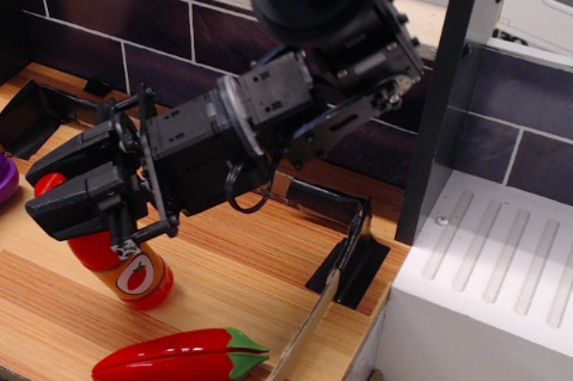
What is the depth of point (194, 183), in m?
0.343
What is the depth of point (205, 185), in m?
0.346
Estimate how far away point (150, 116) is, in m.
0.356
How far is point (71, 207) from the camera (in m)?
0.328
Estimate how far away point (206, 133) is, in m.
0.323
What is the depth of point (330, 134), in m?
0.332
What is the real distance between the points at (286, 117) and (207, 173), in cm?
4.7
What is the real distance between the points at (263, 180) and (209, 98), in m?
0.048
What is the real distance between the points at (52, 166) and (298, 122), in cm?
12.1
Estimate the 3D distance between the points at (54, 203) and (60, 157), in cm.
3.0
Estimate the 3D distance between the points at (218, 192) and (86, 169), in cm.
6.7
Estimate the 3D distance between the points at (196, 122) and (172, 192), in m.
0.035
